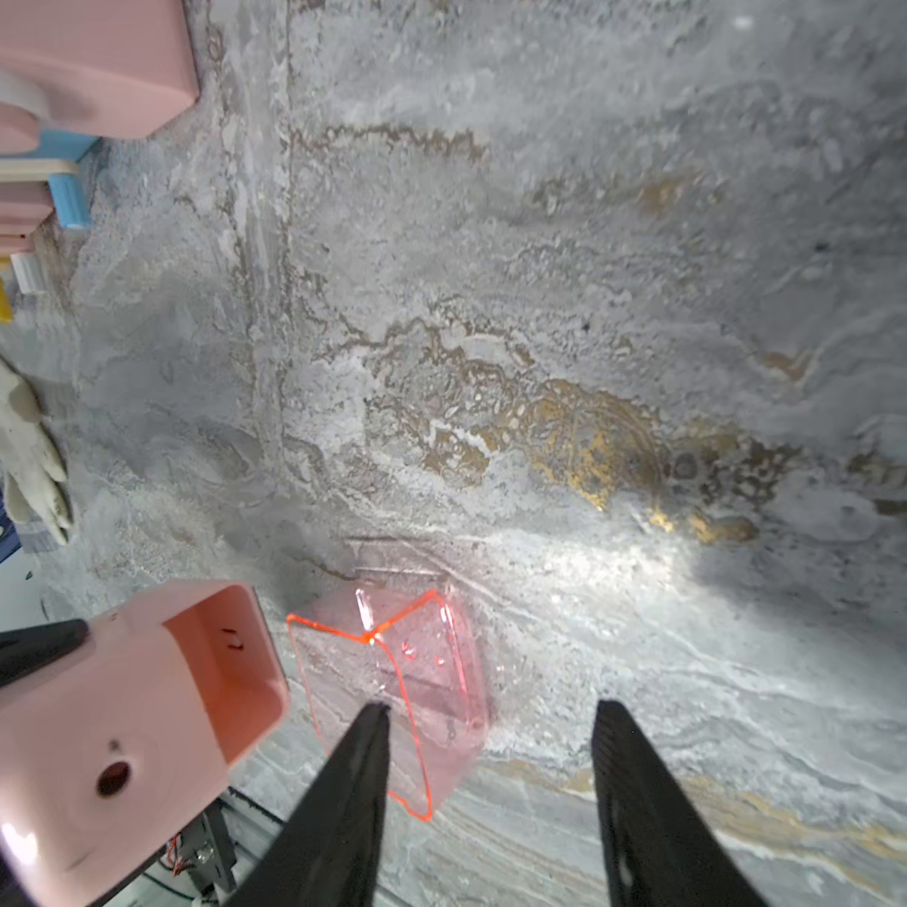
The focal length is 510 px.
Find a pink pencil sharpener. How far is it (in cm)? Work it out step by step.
Position in the image: (103, 747)
Edge pixels: (75, 651), (193, 817)
Size in the image = √((193 − 75)² + (817 − 651)²) = 204 px
Actual size ≈ 5.8 cm
Depth = focal length × actual size / size in the image = 510 × 5.8 / 204 = 14.5 cm
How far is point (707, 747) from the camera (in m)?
0.124
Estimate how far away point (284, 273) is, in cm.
17.5
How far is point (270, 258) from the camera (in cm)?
17.7
